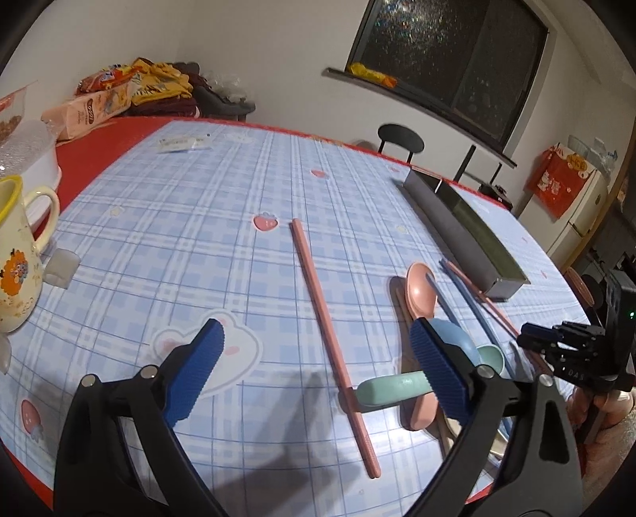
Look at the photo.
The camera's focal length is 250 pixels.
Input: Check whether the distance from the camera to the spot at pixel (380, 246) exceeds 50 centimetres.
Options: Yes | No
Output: No
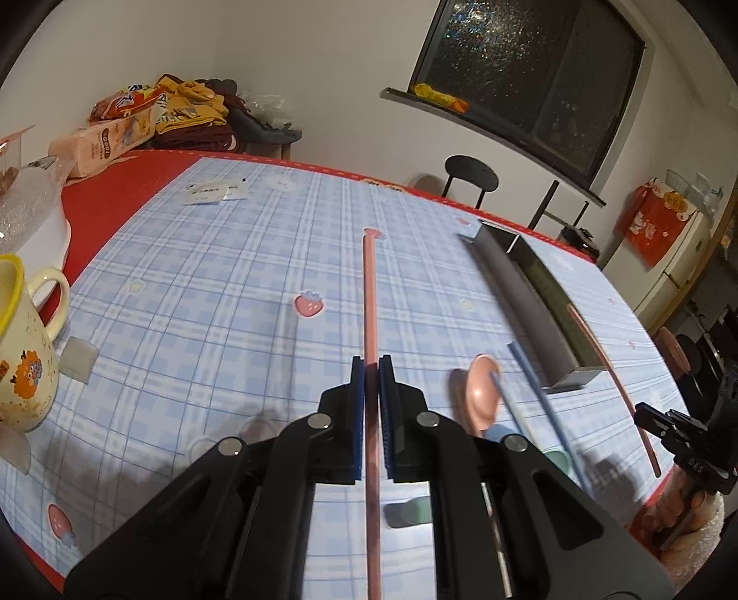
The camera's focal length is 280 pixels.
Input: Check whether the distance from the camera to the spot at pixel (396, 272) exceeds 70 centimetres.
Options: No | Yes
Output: No
